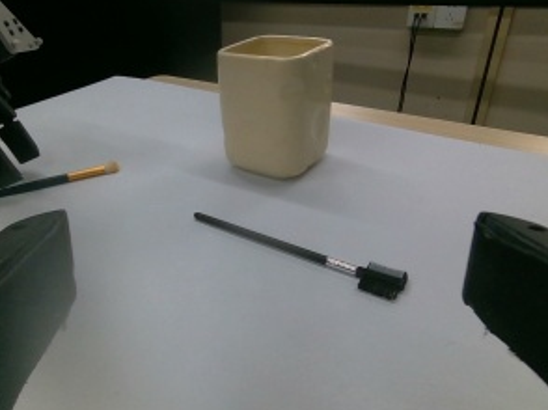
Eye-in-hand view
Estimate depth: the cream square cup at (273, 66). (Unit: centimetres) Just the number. 31.1
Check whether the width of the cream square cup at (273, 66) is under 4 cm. no
